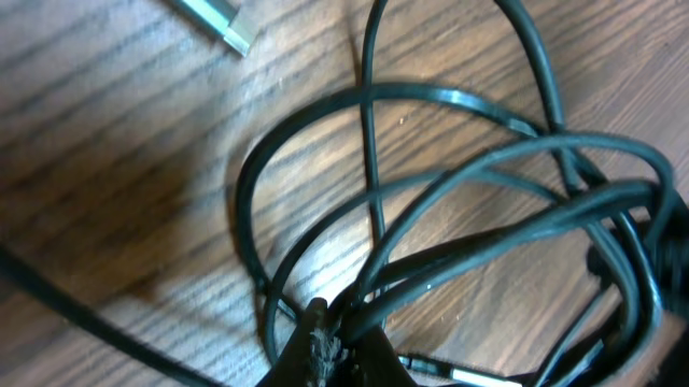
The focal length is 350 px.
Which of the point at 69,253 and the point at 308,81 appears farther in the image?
the point at 308,81

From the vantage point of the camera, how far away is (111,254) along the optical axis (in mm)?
90

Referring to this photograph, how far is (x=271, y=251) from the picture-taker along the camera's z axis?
0.367 feet

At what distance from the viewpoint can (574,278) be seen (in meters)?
0.212

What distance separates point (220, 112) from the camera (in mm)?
96

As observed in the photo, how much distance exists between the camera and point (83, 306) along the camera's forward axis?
0.292ft

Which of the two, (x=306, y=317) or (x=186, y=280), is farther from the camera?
(x=186, y=280)

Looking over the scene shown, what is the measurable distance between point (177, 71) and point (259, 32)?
0.025 metres

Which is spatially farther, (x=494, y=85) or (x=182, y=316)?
(x=494, y=85)

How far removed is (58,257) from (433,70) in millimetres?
128

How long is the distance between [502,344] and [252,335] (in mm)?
142

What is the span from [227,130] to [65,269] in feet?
0.174

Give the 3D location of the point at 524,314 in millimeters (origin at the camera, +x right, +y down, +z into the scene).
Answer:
(100, 67, 193)

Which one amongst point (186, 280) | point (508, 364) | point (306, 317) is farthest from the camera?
point (508, 364)

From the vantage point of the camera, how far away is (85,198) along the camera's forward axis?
0.279 ft

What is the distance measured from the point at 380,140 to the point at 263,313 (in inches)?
2.79

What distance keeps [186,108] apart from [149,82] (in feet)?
0.034

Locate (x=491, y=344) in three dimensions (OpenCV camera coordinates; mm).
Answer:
(77, 79, 184)

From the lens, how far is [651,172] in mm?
233

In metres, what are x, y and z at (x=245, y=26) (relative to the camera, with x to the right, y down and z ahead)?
(-0.027, -0.046, 0.095)

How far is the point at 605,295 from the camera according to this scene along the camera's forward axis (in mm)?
229

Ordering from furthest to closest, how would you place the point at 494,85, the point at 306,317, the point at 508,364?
the point at 508,364 > the point at 494,85 > the point at 306,317

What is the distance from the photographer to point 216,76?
94 mm
